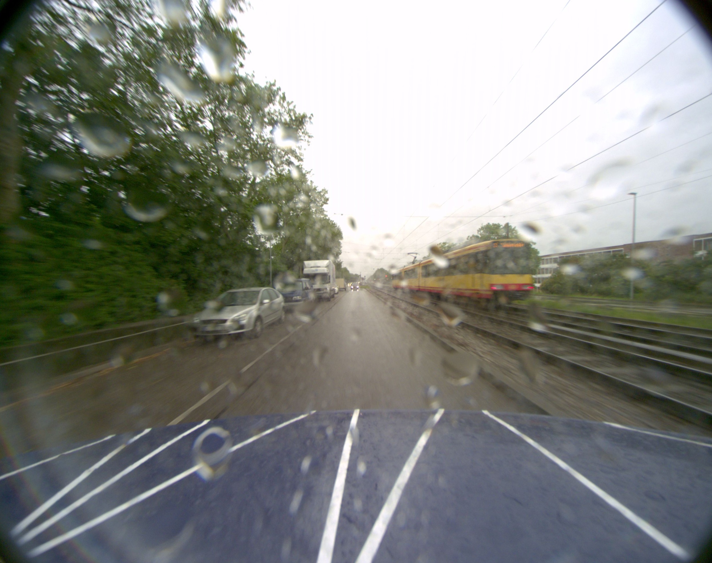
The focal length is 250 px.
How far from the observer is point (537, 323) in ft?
30.3

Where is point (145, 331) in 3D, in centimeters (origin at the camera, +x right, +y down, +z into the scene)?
(-830, 183, 978)

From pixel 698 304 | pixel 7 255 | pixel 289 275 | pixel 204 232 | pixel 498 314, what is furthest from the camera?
pixel 289 275

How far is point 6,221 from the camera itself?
6692 millimetres

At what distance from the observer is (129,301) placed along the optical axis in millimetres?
9080

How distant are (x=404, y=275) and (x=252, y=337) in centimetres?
2871

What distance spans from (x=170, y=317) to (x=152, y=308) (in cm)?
137

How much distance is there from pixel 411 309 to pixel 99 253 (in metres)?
13.4

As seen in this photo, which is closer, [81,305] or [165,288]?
[81,305]

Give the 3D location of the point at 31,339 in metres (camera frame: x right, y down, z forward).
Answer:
(-8.25, 1.38, 6.33)

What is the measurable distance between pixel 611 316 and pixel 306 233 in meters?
41.7

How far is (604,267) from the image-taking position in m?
37.3

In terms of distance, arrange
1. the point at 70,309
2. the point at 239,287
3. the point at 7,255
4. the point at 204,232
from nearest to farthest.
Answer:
the point at 7,255, the point at 70,309, the point at 204,232, the point at 239,287

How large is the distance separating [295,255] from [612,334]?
4128 centimetres

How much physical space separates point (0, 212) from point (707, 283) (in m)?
38.6

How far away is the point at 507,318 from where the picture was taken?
11.1m

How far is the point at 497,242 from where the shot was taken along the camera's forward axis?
11314 millimetres

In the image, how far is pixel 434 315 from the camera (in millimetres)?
11464

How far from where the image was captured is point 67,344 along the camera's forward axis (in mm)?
6947

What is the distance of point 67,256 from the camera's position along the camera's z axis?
749 centimetres

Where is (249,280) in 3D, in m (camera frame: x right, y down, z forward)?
(-8.85, -0.33, 20.52)

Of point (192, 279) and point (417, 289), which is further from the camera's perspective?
point (417, 289)

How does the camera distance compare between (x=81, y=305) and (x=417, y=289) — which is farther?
(x=417, y=289)
